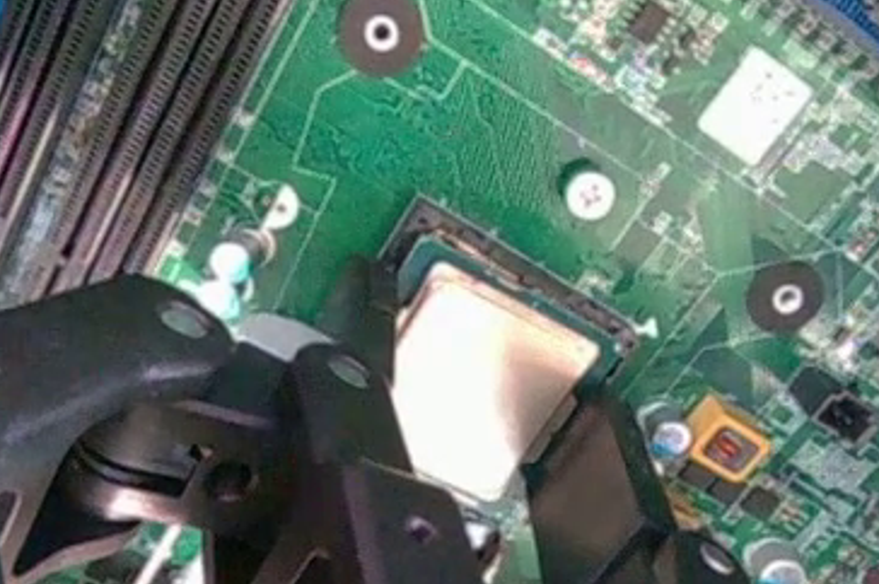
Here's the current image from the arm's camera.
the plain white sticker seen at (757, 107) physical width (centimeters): 1
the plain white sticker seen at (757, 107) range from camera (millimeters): 138
